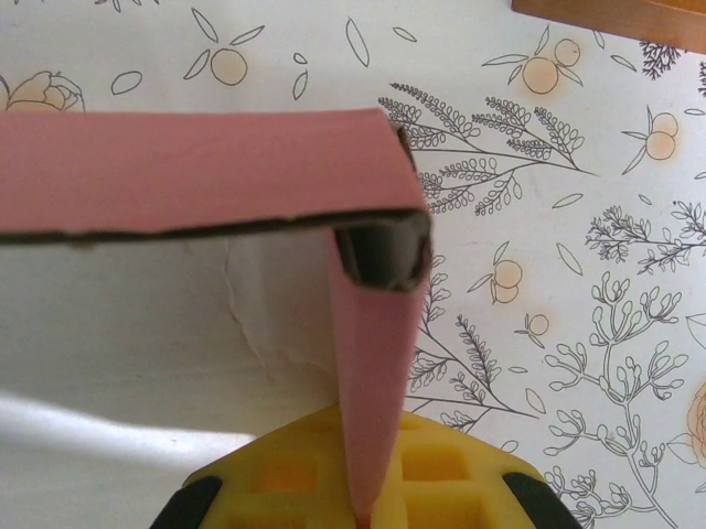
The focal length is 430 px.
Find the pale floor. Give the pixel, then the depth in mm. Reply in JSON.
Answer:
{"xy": [166, 320], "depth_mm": 115}

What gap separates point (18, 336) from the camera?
108 mm

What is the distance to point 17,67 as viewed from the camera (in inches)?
4.06

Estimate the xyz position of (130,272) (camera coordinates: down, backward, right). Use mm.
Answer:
(2, -111, -58)

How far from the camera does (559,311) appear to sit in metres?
0.138

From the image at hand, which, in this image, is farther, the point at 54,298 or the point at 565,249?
the point at 565,249

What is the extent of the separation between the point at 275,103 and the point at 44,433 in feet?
0.352

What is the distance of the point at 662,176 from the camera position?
0.457 feet

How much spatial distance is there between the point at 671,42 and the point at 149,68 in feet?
0.503

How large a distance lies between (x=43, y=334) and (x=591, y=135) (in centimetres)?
16.6

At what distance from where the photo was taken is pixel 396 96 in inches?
4.75

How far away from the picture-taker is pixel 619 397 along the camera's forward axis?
0.147 m

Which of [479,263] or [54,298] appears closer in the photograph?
[54,298]

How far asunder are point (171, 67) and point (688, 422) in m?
0.203

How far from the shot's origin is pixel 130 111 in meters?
0.109

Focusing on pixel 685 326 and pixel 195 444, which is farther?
pixel 685 326

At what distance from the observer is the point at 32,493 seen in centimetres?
11.5

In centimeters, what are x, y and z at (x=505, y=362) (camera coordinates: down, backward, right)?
(3.1, -13.7, 4.8)
